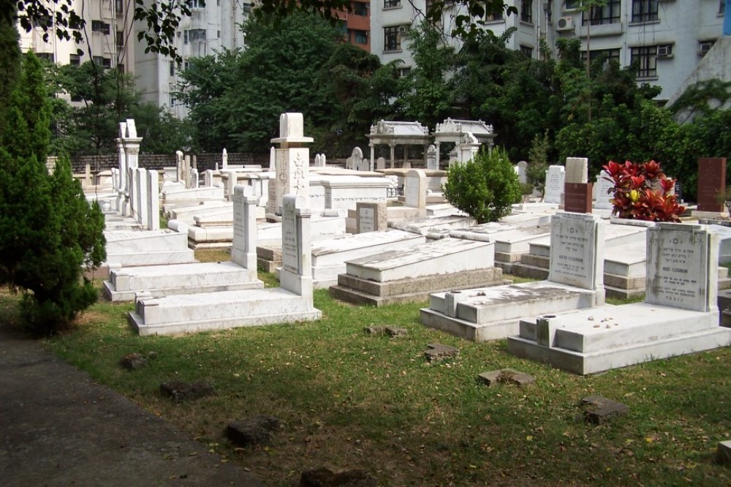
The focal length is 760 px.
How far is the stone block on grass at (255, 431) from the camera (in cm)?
534.0
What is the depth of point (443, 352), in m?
7.504
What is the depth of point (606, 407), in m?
5.703
